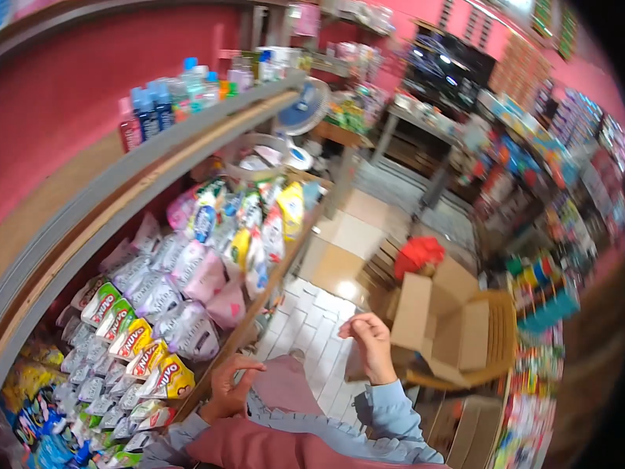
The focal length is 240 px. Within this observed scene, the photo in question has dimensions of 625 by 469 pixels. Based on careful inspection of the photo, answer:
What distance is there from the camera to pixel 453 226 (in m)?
2.147

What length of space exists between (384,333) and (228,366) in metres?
0.262

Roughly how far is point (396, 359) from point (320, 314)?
0.718 metres

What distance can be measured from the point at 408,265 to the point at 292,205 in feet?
3.216

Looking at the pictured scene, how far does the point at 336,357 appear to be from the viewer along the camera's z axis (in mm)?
1356

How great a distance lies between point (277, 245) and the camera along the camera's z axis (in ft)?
2.427

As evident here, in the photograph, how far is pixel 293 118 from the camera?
1226 mm

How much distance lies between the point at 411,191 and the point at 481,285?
4.748ft

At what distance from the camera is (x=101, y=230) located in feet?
0.872

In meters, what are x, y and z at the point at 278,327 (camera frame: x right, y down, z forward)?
(-0.194, 0.557, 1.355)

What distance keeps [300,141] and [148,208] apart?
4.687ft

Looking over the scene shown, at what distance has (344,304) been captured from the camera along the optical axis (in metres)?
1.673

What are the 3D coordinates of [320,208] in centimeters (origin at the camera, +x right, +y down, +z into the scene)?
(3.4, -11.0, 102.3)

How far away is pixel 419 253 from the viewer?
4.691ft

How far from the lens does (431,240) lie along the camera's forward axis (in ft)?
4.921

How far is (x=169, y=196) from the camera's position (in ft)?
2.277

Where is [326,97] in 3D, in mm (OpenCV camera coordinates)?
(102, -775, 1202)

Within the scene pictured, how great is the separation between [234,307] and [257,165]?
58.2 cm
